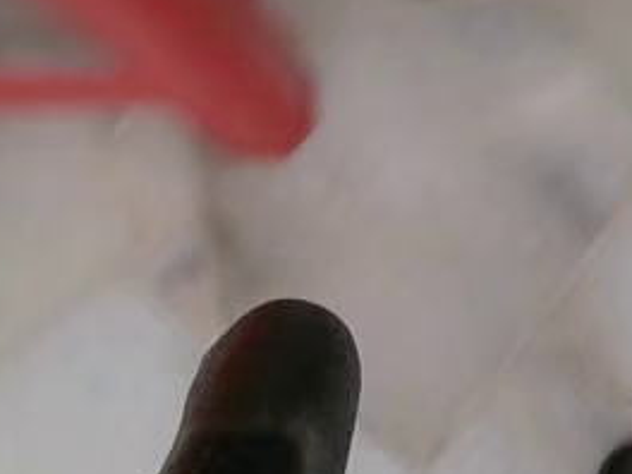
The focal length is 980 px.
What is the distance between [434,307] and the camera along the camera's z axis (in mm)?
646

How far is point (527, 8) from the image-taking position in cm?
66.9

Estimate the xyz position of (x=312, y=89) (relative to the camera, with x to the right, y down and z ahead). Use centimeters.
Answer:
(-0.1, -10.1, 69.0)

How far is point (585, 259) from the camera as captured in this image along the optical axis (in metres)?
0.629

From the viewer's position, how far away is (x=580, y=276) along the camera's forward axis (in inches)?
24.72

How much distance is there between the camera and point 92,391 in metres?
0.691

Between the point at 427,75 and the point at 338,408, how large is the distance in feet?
1.963

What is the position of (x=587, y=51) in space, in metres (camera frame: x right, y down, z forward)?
(0.185, -0.126, 0.655)

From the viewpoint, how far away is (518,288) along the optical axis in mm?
636

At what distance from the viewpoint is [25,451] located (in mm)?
695

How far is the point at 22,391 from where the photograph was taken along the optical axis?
0.703 metres

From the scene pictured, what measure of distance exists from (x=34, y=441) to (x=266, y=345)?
641 mm

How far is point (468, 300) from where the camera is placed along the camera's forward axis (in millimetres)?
642

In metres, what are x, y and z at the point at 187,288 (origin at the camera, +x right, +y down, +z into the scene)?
(-0.088, 0.037, 0.688)

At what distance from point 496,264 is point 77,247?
11.71 inches
